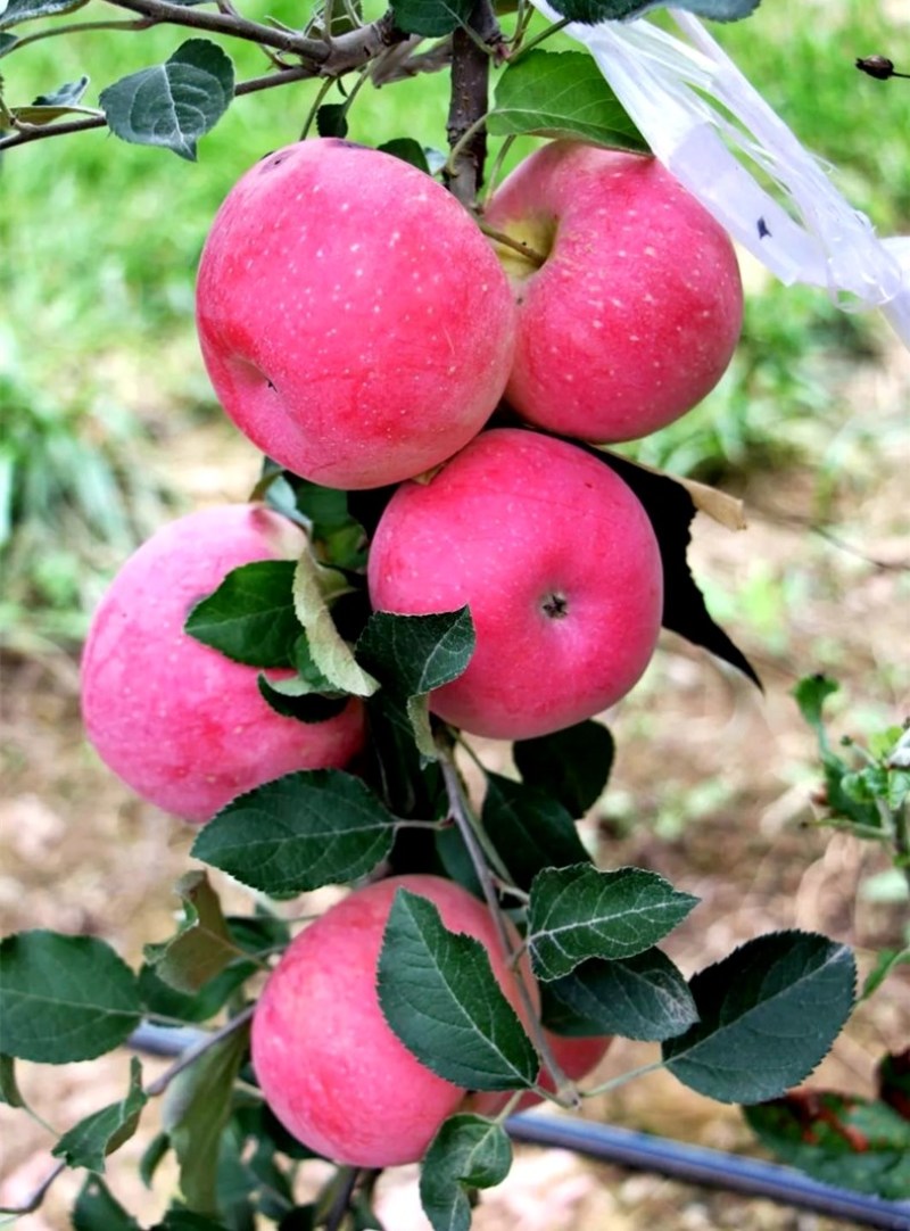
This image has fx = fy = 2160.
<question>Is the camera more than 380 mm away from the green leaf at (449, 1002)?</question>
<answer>Yes</answer>
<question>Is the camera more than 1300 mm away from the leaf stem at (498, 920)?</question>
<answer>No</answer>
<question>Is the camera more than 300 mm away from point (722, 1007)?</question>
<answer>Yes</answer>
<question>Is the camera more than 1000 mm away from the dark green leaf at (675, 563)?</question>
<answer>No</answer>
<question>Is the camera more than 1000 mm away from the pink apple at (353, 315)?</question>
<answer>No</answer>
